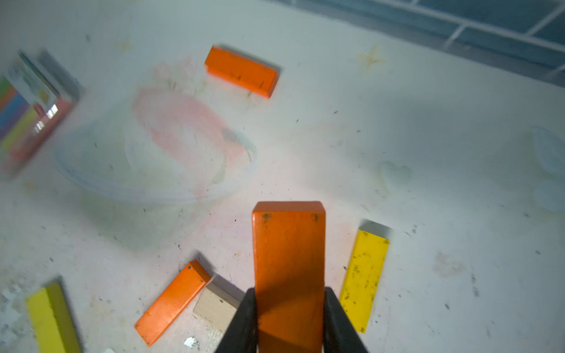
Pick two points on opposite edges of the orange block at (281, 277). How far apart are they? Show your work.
Actual size ≈ 2.7 cm
Opposite edges: (255, 277), (323, 277)
Size in pixels = 323 - 255 = 68 px
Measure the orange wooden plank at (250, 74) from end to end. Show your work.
Actual size ≈ 9.3 cm
Opposite edges: (207, 56), (275, 85)
Size in pixels = √((275 - 207)² + (85 - 56)²) = 74 px
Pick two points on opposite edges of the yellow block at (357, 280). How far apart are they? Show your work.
Actual size ≈ 3.1 cm
Opposite edges: (345, 277), (377, 285)
Size in pixels = √((377 - 345)² + (285 - 277)²) = 33 px
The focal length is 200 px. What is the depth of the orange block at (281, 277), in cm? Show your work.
Depth = focal length × actual size / size in pixels = 200 × 2.7 / 68 = 7.9 cm
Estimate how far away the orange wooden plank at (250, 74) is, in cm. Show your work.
Depth = focal length × actual size / size in pixels = 200 × 9.3 / 74 = 25.1 cm
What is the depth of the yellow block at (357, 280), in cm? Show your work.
Depth = focal length × actual size / size in pixels = 200 × 3.1 / 33 = 18.8 cm
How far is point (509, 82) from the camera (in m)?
0.23
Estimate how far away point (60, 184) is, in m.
0.27
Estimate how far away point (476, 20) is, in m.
0.22
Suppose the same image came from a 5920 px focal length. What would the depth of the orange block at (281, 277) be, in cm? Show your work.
Depth = focal length × actual size / size in pixels = 5920 × 2.7 / 68 = 235.1 cm
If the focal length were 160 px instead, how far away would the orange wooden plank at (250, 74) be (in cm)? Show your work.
Depth = focal length × actual size / size in pixels = 160 × 9.3 / 74 = 20.1 cm
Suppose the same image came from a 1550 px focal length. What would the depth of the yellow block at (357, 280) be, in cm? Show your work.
Depth = focal length × actual size / size in pixels = 1550 × 3.1 / 33 = 145.6 cm
